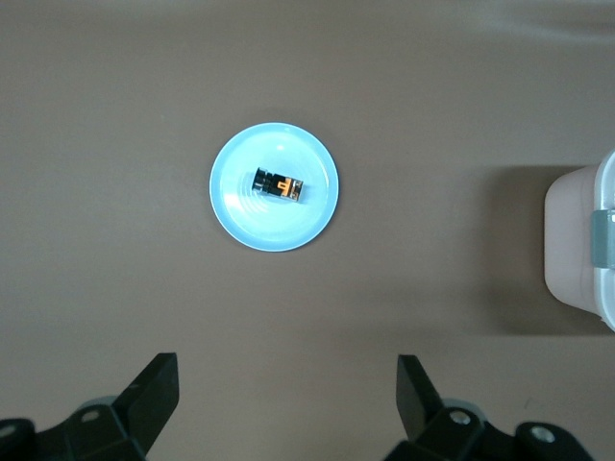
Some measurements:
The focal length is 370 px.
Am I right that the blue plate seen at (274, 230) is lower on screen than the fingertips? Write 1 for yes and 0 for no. 0.
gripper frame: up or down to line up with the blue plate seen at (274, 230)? You'd move up.
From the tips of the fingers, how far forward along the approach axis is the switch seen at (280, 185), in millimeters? 364 mm in the pointing direction.
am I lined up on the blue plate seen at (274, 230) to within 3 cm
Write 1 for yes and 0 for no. 0
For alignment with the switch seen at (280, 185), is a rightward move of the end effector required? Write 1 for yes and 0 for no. 0
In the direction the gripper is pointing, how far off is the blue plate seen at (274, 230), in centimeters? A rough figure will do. 39 cm along the approach axis.
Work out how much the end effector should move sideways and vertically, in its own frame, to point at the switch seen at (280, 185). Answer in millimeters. Go 33 mm to the left and 99 mm up.
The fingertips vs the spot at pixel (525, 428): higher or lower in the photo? The fingertips are higher in the photo.
